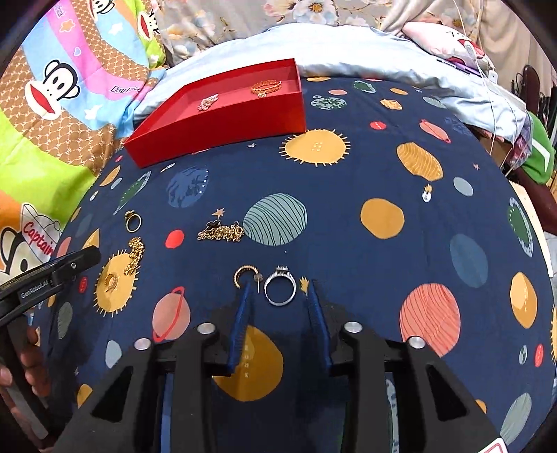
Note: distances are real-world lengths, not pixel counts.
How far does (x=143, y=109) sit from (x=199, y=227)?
0.451 m

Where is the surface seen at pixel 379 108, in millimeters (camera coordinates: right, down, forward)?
(140, -175, 240)

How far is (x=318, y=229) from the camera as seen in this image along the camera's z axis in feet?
0.491

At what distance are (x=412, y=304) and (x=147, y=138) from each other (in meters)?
0.314

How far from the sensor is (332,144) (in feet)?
0.660

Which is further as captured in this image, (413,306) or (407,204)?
(407,204)

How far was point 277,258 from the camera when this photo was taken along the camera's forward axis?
143 millimetres

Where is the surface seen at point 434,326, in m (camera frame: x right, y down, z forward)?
(0.093, 0.055, 0.096)

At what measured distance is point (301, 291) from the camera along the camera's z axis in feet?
0.417

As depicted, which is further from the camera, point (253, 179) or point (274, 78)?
point (274, 78)

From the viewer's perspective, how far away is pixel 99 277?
16.2 cm

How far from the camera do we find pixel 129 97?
0.389 meters

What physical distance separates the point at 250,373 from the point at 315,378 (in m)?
0.037

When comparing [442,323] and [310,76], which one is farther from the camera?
[310,76]

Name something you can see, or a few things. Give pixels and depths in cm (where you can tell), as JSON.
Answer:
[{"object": "pale blue pillow", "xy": [348, 52]}, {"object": "small gold hoop", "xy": [110, 281]}, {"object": "black clover", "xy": [221, 230], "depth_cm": 16.4}, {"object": "gold hoop earring", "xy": [245, 275]}, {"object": "silver ring", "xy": [280, 289]}]

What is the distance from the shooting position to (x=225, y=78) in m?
0.345

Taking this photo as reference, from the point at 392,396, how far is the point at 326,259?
0.096 metres

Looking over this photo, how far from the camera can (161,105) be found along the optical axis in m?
0.288
